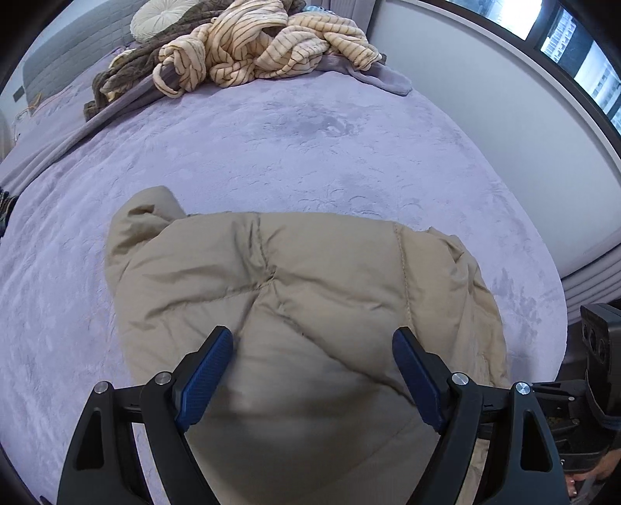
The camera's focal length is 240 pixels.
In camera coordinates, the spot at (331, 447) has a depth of 10 cm.
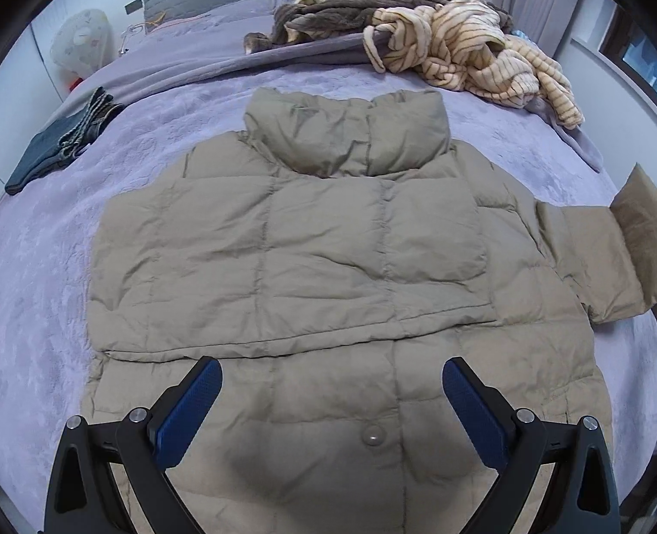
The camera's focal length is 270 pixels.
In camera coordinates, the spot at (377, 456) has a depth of 14 cm.
